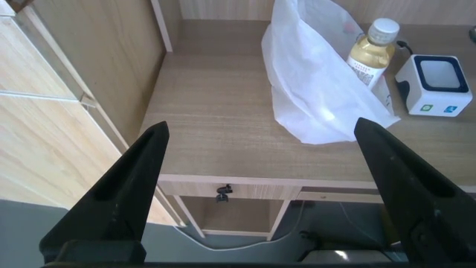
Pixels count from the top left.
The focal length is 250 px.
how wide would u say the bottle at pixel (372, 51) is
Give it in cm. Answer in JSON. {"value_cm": 5.8}
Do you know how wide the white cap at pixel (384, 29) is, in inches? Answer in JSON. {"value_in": 1.6}
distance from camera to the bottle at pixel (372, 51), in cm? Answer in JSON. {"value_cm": 39.2}
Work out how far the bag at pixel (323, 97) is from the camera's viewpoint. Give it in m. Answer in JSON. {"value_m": 0.418}
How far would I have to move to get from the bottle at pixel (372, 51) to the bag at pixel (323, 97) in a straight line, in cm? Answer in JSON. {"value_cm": 10.4}
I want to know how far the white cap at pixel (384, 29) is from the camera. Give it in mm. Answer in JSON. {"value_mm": 366}
